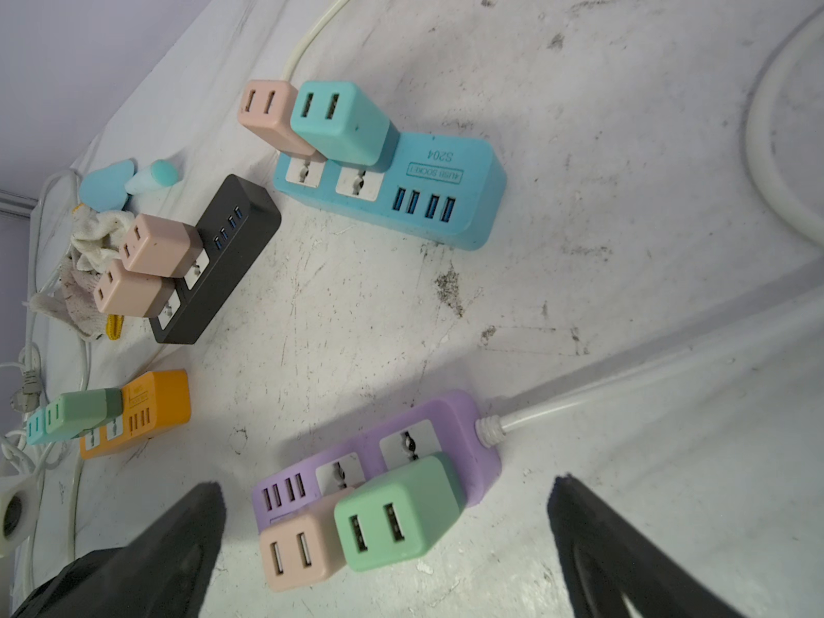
Should the gripper translate right or left in the image frame to decrease separation from the blue power strip at x=435, y=196? right
Is the straight-line separation between the green plug at x=400, y=511 and the gripper's fingertips more than 7cm? (yes/no) No.
Should the gripper go down or up in the frame to narrow its gap to the blue power strip at x=435, y=196? up
Does pushing the gripper 24cm ahead make its fingertips undershoot the blue power strip at x=435, y=196? (yes/no) No.
